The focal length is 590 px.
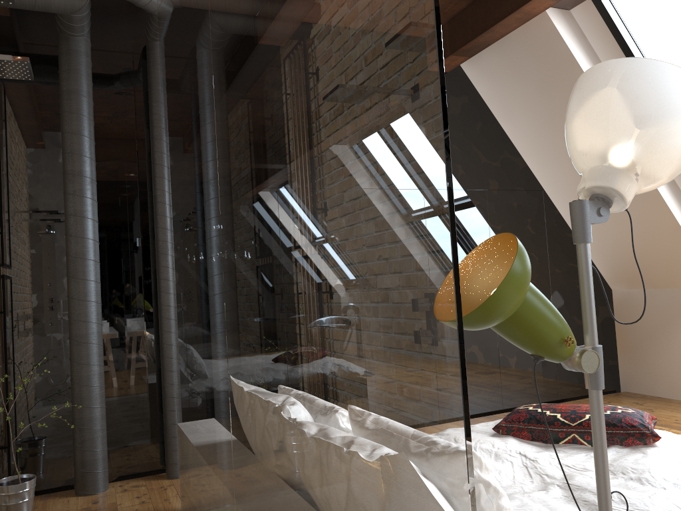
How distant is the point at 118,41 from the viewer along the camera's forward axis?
13.8 feet

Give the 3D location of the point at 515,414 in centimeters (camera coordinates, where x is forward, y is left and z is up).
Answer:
(298, -89, -80)

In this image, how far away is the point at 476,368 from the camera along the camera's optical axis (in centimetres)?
520

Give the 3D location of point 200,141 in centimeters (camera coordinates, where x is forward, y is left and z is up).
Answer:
(236, 56, 46)

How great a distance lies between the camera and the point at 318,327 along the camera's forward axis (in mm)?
1229

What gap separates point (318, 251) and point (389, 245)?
31cm

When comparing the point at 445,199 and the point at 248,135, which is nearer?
the point at 445,199

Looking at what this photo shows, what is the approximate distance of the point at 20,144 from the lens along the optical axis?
391 cm

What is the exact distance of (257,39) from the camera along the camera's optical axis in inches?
61.9

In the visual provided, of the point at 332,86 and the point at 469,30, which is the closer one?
the point at 332,86

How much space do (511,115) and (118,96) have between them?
332 cm

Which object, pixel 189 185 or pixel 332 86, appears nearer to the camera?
pixel 332 86

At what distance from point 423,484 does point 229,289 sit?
4.06 feet

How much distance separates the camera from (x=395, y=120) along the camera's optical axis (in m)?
0.90

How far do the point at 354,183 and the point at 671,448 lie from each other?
229 centimetres

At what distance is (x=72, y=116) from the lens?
3.80 metres

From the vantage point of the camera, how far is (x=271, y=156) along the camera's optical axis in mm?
1494

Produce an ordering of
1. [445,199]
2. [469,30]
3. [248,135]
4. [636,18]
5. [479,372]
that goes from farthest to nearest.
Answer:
[479,372] > [469,30] > [636,18] > [248,135] > [445,199]

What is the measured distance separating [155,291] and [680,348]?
450cm

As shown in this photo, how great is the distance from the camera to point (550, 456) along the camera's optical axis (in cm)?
266

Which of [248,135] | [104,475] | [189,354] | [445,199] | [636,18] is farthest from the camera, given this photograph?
[636,18]

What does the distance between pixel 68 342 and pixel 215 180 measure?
7.97 feet

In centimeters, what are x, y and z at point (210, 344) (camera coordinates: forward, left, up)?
(233, 51, -35)
